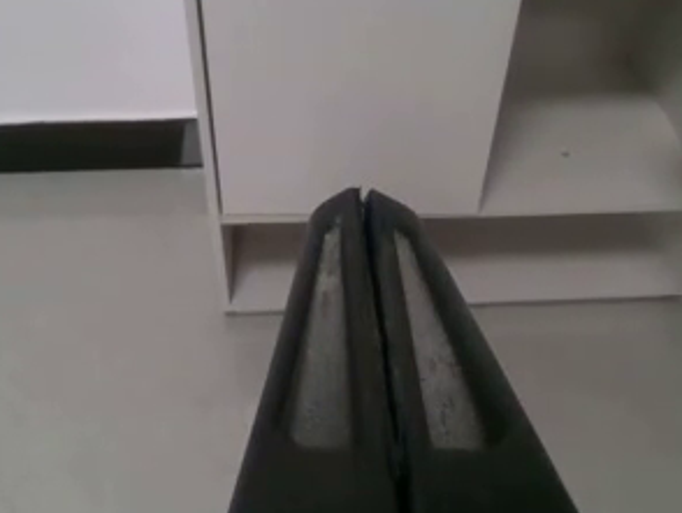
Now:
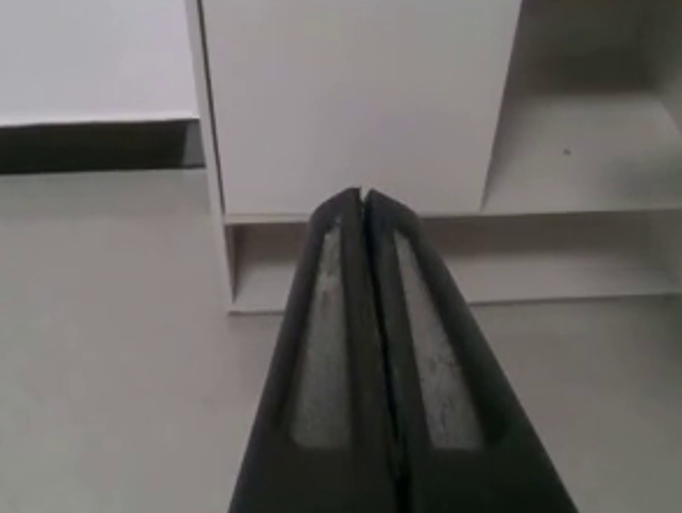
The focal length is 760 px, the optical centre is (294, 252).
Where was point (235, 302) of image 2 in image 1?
[231, 303]
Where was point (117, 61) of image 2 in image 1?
[115, 60]
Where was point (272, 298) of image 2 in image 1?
[270, 298]
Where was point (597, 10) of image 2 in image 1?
[595, 12]
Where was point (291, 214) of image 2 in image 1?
[289, 214]
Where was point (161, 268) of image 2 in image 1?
[158, 267]
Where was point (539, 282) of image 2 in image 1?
[536, 283]
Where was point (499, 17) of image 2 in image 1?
[498, 19]
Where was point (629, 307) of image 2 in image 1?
[626, 309]
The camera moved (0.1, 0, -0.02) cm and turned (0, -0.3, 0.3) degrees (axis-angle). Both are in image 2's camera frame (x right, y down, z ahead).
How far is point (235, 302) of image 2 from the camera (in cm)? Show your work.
Match in image 1: (231, 303)
Lens distortion: small
Corrected for the turn = (231, 303) rotated by (0, 0.3, -0.3) degrees = (235, 303)
Shift in y = 303 − 302 = 1 px, too small to triangulate
Depth ≈ 74.3 cm
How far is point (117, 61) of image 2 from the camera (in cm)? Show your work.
Match in image 1: (115, 60)
Lens distortion: small
Corrected for the turn = (115, 60) rotated by (0, 0.3, -0.3) degrees = (118, 61)
Shift in x = 118 − 117 = 1 px, too small to triangulate
Depth ≈ 81.5 cm
